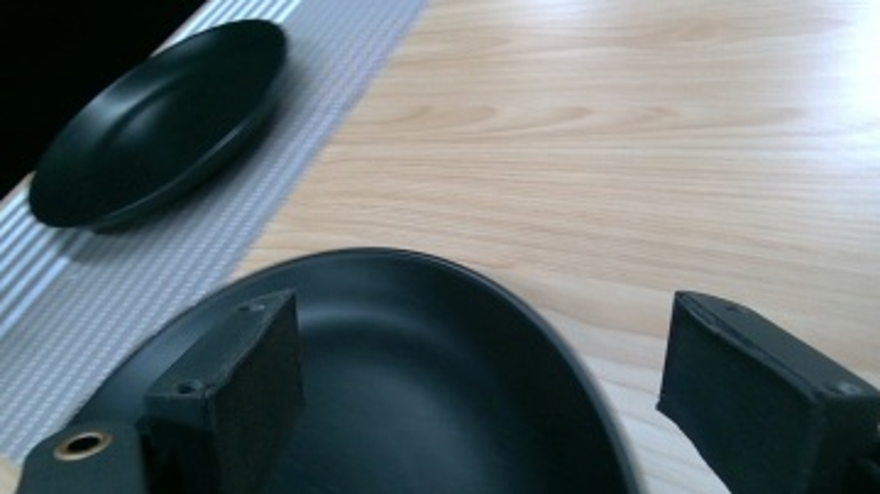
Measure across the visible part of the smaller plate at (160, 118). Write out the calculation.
Real span ≈ 20.0 cm
Opposite edges: (36, 213), (288, 44)
Span in the image = √((288 − 36)² + (213 − 44)²) = 303 px
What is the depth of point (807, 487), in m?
0.066
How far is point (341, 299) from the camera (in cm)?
20.1
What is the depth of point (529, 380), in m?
0.161
